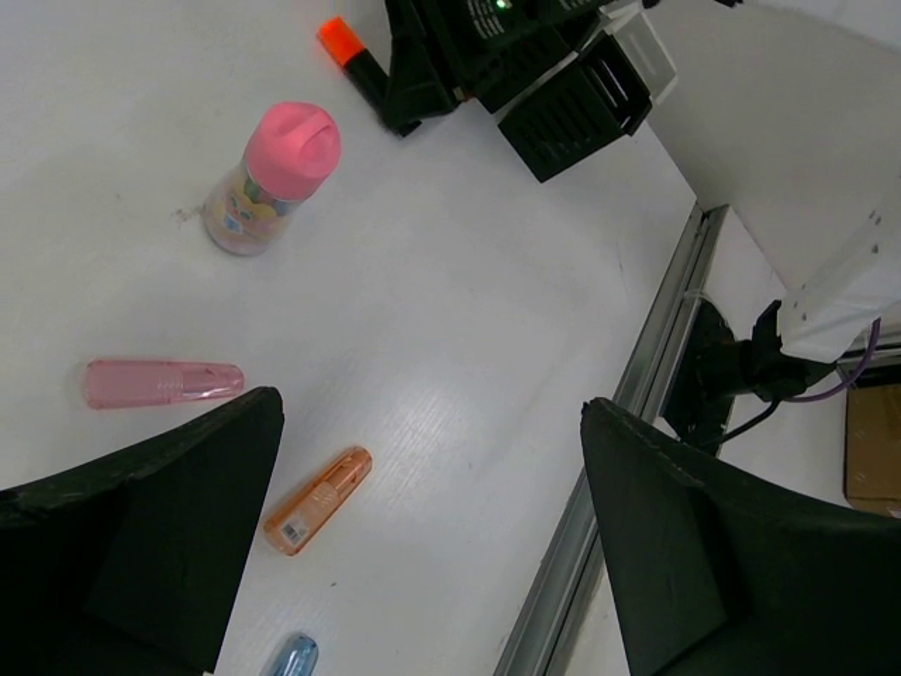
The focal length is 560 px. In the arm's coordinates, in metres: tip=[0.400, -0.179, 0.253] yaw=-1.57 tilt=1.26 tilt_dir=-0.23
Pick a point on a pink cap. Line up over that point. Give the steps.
Pink cap: pixel (292, 155)
Where the gripper would land: (217, 464)
Offset right in the picture ≈ -0.014 m, after correcting for the viewing angle (in raw pixels, the point is right of the landing spot)
Offset up in the picture ≈ 0.137 m
Picture right, in the arm's axes = (cos(yaw), sin(yaw)) = (cos(-1.57), sin(-1.57)) = (0.001, -1.000)
Picture up, in the arm's axes = (-sin(yaw), cos(yaw)) = (1.000, 0.001)
Move = offset right × picture right + offset up × picture up = -0.014 × (0.001, -1.000) + 0.137 × (1.000, 0.001) = (0.137, 0.014) m
New position = tip + move = (0.400, -0.179) + (0.137, 0.014) = (0.537, -0.165) m
Length of the move = √(0.137² + 0.014²) = 0.138 m
Already lined up (within 0.02 m)? 0.138 ≥ 0.02, so no
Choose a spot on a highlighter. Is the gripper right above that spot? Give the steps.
Highlighter: pixel (304, 513)
Where the gripper would land: (217, 464)
Offset right in the picture ≈ 0.053 m
Offset up in the picture ≈ -0.028 m
Picture right, in the arm's axes = (cos(yaw), sin(yaw)) = (cos(-1.57), sin(-1.57)) = (0.001, -1.000)
Picture up, in the arm's axes = (-sin(yaw), cos(yaw)) = (1.000, 0.001)
Move = offset right × picture right + offset up × picture up = 0.053 × (0.001, -1.000) + (-0.028) × (1.000, 0.001) = (-0.028, -0.053) m
New position = tip + move = (0.400, -0.179) + (-0.028, -0.053) = (0.372, -0.232) m
Length of the move = √((-0.028)² + (-0.053)²) = 0.060 m
Lined up (within 0.02 m)? 0.060 ≥ 0.02, so no
